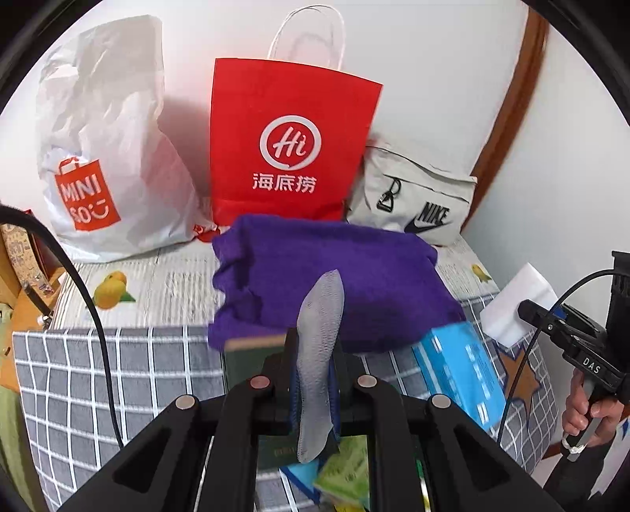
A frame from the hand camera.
The camera is separated from the crumpled purple fleece cloth located at (374, 282) by 0.37 meters.
In this photo, of the surface at (478, 348) and the surface at (214, 413), the one closer to the camera is the surface at (214, 413).
In this image, the depth of the surface at (476, 189) is roughly 0.61 meters.
Seen from the camera, the surface at (280, 442) lies at a depth of 0.15 meters.
In this image, the depth of the surface at (425, 364) is roughly 0.28 meters.
From where the picture was taken, the surface at (425, 224) is about 0.44 meters away.
The z-distance from the camera to the surface at (174, 123) is 0.32 meters.
